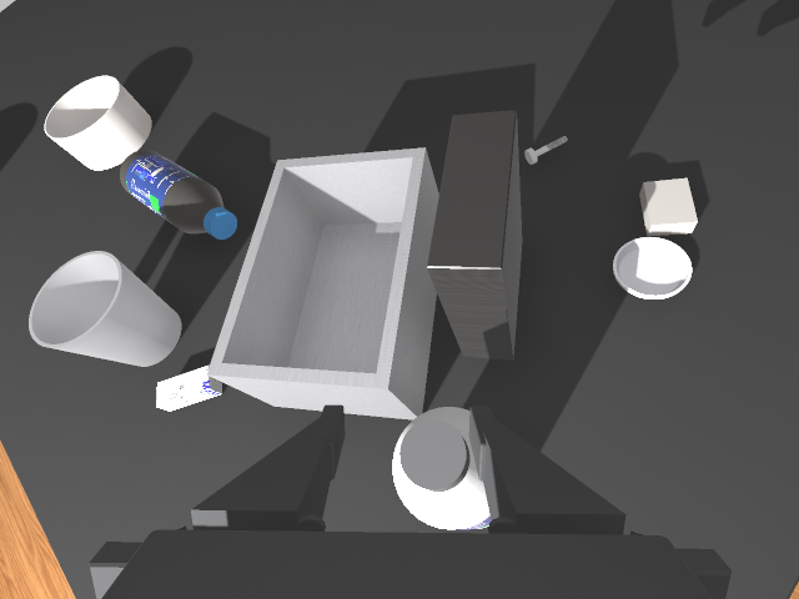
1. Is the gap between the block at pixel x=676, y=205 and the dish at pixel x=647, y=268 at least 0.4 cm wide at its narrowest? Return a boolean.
true
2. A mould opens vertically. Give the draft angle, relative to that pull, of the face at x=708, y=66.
90°
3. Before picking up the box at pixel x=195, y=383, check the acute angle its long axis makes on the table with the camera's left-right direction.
14°
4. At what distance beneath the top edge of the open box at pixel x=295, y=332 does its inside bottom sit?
8.3 cm
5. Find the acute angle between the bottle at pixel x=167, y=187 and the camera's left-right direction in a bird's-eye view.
38°
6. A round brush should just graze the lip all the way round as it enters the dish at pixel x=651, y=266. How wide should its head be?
4.9 cm
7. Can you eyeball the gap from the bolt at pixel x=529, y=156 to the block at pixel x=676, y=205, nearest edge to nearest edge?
8.3 cm
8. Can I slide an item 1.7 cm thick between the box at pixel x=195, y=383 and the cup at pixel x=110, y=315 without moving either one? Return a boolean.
true
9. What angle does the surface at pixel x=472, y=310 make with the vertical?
0°
